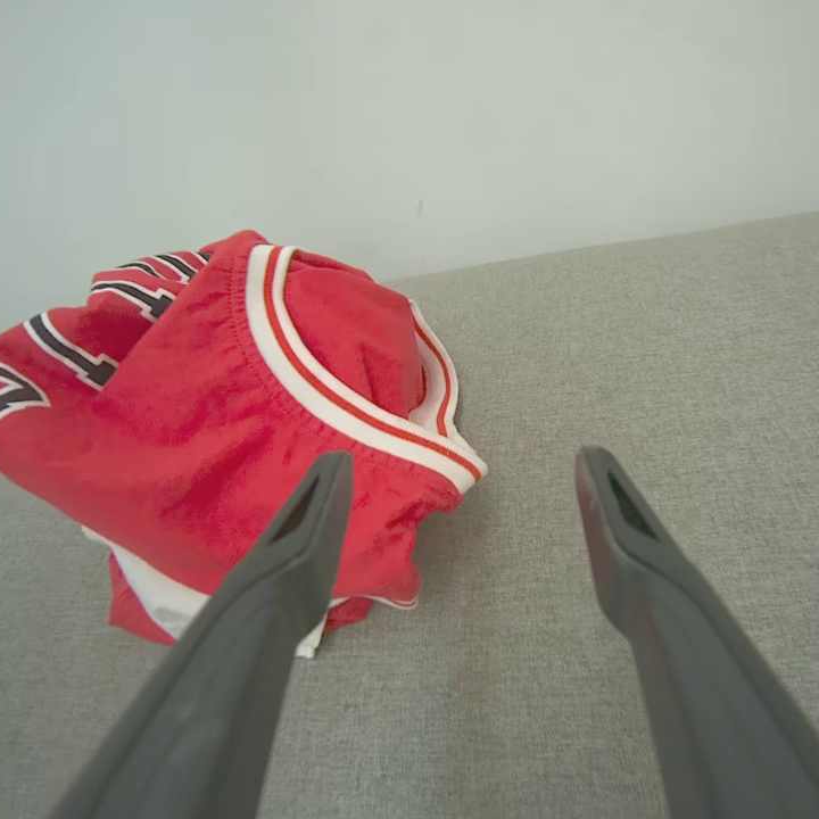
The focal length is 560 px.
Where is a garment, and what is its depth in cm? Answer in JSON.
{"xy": [209, 422], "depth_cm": 19.8}
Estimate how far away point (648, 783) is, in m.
0.164
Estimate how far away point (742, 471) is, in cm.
23.1
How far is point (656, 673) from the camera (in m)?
0.075
